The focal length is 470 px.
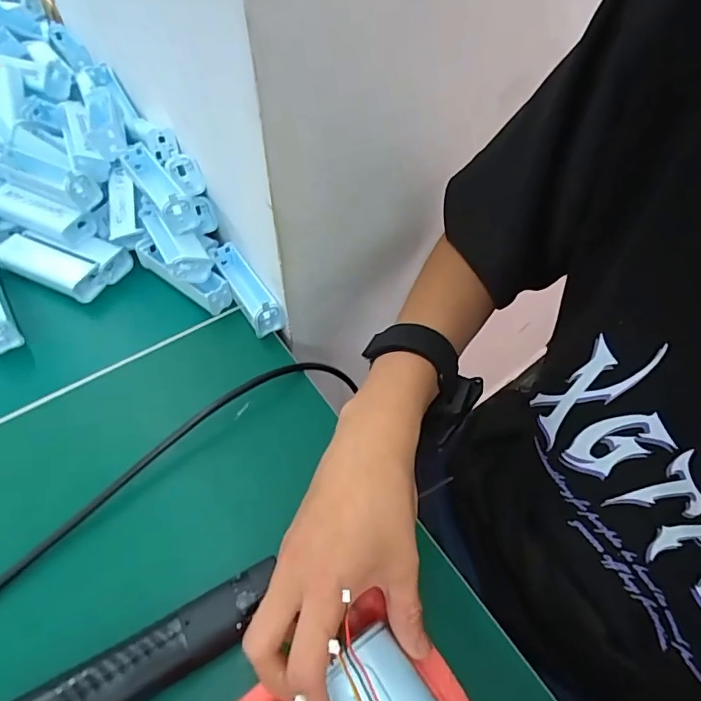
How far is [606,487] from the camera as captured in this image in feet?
0.975

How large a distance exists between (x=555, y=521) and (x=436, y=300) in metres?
0.200

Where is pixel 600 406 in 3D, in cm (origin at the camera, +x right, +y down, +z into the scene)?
(14.6, 3.2, 27.2)

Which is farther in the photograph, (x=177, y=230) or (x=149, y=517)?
(x=177, y=230)

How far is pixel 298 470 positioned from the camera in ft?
1.340

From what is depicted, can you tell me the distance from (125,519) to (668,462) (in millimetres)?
364

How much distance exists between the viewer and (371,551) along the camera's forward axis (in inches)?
9.69

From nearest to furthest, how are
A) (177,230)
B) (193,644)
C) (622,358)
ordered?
(622,358), (193,644), (177,230)

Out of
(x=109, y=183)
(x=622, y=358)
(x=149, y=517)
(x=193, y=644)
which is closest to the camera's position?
(x=622, y=358)

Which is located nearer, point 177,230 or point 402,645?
point 402,645

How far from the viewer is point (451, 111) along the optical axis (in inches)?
13.81

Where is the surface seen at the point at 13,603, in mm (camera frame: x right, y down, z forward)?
(-219, 164, 329)

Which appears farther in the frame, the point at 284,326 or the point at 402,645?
the point at 284,326

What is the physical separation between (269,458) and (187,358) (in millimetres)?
125

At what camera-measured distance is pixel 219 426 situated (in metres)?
0.395

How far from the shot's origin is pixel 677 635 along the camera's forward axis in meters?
0.289

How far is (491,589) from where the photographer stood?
41.5 centimetres

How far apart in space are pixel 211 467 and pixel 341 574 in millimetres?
190

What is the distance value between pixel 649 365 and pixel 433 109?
235mm

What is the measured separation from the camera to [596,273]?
0.836ft

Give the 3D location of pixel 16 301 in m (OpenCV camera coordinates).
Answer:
(-0.336, -0.051, 0.488)

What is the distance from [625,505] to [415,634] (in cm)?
15.0

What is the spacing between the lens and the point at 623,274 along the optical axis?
24.4 cm
